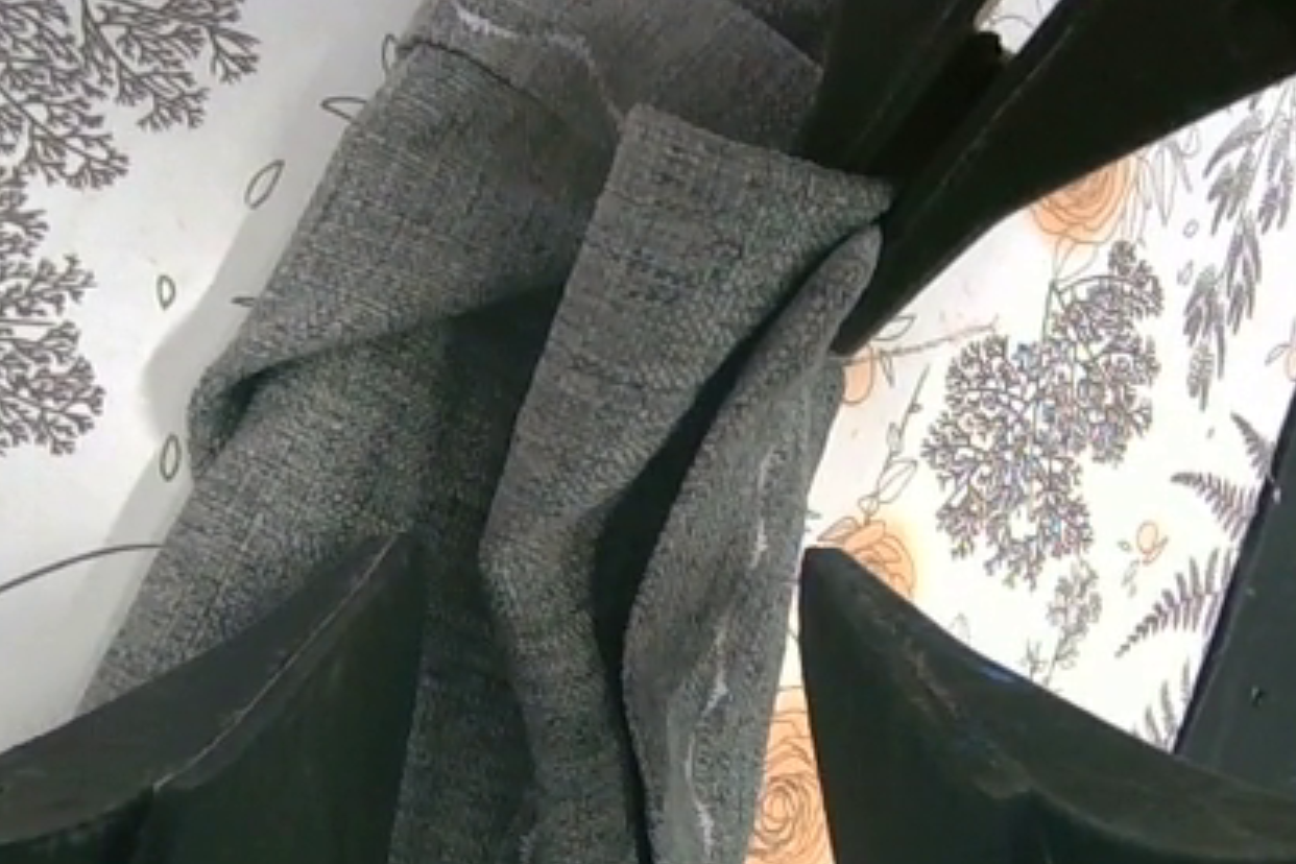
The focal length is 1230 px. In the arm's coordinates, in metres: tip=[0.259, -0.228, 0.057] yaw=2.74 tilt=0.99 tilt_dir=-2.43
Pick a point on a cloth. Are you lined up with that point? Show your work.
Cloth: pixel (574, 292)
Where the gripper would land if lowered straight down: (605, 569)
Offset right in the image ≈ -0.012 m
Offset up in the image ≈ 0.033 m
Image right, in the arm's axes = (cos(yaw), sin(yaw)) = (cos(2.74), sin(2.74)) = (-0.920, 0.391)
Image up, in the arm's axes = (-sin(yaw), cos(yaw)) = (-0.391, -0.920)
Move = offset right · image right + offset up · image up = -0.012 · (-0.920, 0.391) + 0.033 · (-0.391, -0.920) = (-0.002, -0.035) m
Target = tip + move = (0.259, -0.228) + (-0.002, -0.035) = (0.257, -0.263) m
Distance to move = √((-0.002)² + (-0.035)²) = 0.035 m
Lined up (within 0.02 m)? 0.035 ≥ 0.02, so no
